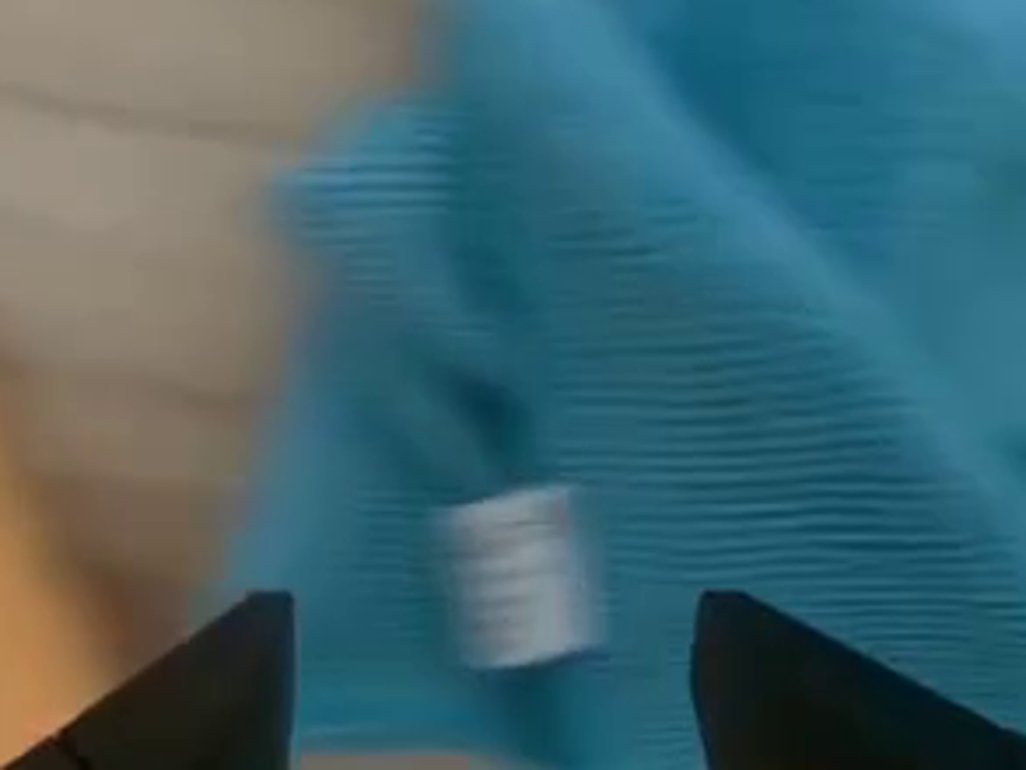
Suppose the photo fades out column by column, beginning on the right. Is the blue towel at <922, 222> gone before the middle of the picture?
yes

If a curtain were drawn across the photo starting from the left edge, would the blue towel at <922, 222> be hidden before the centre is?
no

